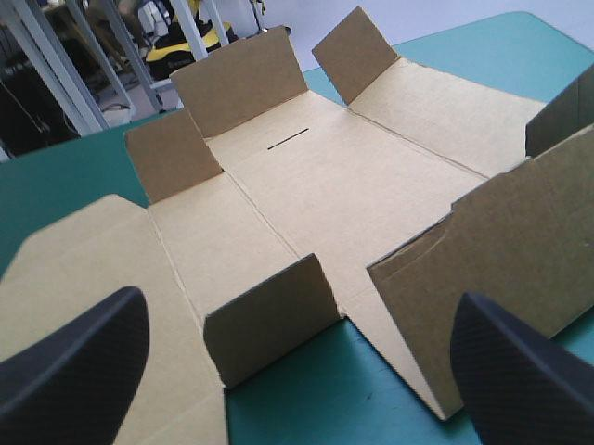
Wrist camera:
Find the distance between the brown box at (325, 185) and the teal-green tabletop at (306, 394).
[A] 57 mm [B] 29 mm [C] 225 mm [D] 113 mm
[C] 225 mm
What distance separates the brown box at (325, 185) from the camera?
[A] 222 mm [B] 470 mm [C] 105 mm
[B] 470 mm
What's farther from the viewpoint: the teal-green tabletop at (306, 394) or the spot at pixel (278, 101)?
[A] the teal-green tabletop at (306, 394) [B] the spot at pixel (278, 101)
[B] the spot at pixel (278, 101)
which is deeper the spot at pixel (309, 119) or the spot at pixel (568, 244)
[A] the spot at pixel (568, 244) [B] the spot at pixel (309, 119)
[B] the spot at pixel (309, 119)
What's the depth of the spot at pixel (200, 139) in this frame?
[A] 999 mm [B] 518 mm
[B] 518 mm
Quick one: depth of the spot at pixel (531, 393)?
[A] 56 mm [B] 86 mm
[B] 86 mm
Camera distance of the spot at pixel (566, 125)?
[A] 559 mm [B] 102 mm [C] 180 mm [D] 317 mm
[D] 317 mm
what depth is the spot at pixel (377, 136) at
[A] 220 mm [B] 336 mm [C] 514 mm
[C] 514 mm
